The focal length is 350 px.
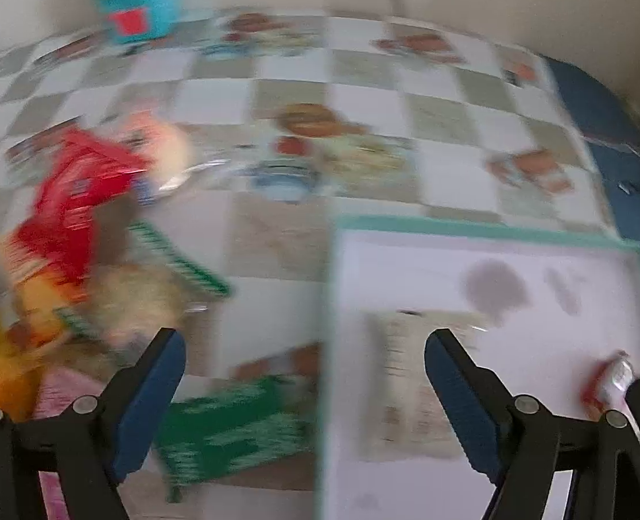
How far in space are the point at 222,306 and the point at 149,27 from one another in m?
0.317

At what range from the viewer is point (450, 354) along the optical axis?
0.319 feet

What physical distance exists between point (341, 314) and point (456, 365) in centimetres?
11.2

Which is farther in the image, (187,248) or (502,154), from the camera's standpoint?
(502,154)

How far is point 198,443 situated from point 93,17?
49.9 centimetres

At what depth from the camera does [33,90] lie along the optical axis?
264mm

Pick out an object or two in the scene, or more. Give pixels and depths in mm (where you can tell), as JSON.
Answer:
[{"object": "red packet", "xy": [75, 195], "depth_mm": 154}, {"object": "pale beige packet", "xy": [419, 390], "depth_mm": 169}, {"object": "red-and-white snack packet", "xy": [612, 381]}]

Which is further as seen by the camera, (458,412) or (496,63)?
(496,63)

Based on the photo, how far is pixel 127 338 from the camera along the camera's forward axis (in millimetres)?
161

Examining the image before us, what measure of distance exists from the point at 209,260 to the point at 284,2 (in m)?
0.334

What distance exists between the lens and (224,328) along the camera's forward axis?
0.195 meters

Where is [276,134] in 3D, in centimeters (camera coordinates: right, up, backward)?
(-3.3, 9.5, -25.5)

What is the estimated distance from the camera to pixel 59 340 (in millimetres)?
157

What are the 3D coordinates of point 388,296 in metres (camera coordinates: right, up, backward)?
(0.041, -0.022, -0.208)

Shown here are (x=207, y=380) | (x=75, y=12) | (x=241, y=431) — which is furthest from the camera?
(x=75, y=12)

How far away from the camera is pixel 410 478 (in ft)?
0.546

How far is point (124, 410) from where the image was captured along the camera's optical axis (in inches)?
2.72

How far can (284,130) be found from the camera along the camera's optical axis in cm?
25.7
